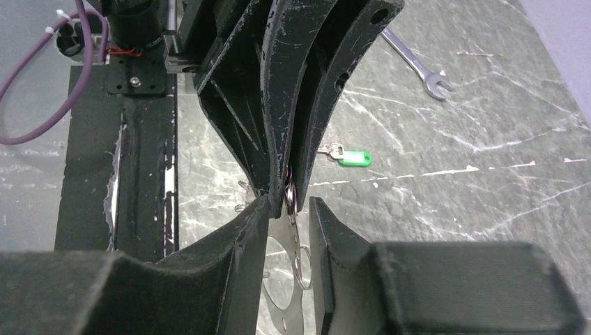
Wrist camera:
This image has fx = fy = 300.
Quick one: the spot at (524, 145) or the spot at (37, 234), which is farther out from the camera?

The spot at (524, 145).

Let me check the distance from the spot at (37, 234) to the spot at (77, 41). No need to be exact.

Around 25 cm.

Which is nearer in depth, the spot at (77, 41) or the spot at (491, 160)?

The spot at (77, 41).

What's the depth to the spot at (512, 28)? No need to be exact.

Around 61 cm.

distance camera the spot at (461, 149)
No need to be exact.

Around 47 cm.

Estimate the camera's range to the spot at (59, 247). No need to be exact.

Around 31 cm.

Taking depth into account, what's the distance between the spot at (524, 145) and the spot at (59, 247)? No need to be exact.

Around 66 cm.

